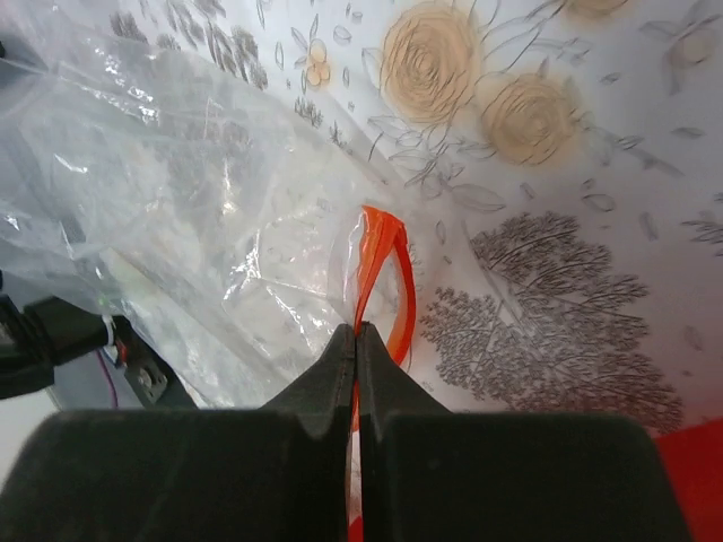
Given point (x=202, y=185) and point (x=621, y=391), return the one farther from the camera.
point (x=202, y=185)
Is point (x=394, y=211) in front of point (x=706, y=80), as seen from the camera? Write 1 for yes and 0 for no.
0
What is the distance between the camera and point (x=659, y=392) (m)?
0.143 metres
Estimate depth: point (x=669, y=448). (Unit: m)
0.143 metres
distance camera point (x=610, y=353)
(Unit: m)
0.148 metres
